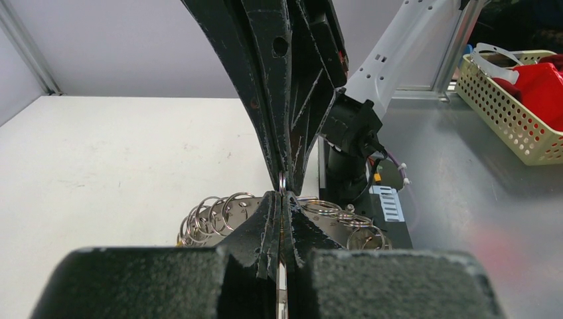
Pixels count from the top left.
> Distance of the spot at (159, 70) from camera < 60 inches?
yes
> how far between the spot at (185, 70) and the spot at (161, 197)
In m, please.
about 0.369 metres
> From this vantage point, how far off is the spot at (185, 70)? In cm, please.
about 70.5 centimetres
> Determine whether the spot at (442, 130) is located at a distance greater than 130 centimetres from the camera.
no
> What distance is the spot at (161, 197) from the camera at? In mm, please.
about 470 millimetres
